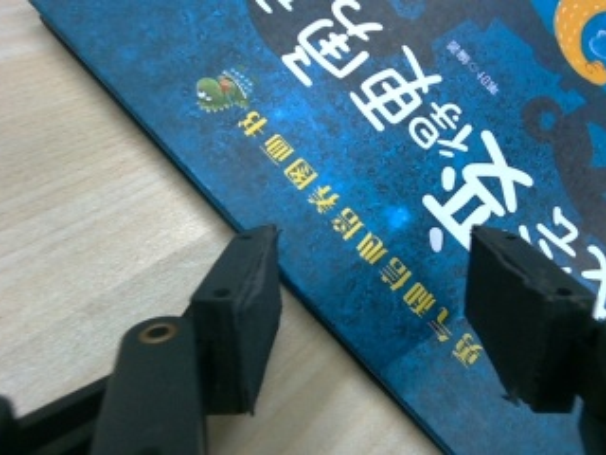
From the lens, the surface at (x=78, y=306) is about 10 cm away.
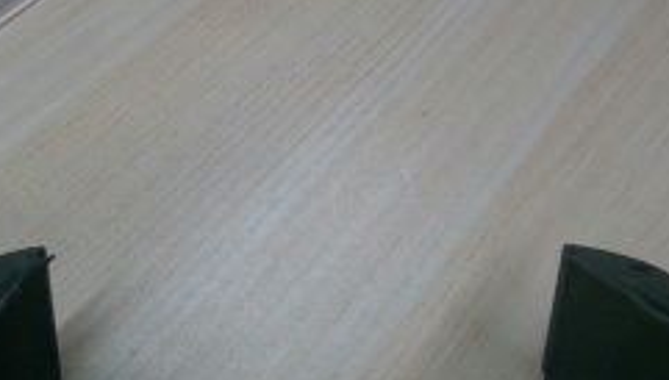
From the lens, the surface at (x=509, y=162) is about 14 cm away.
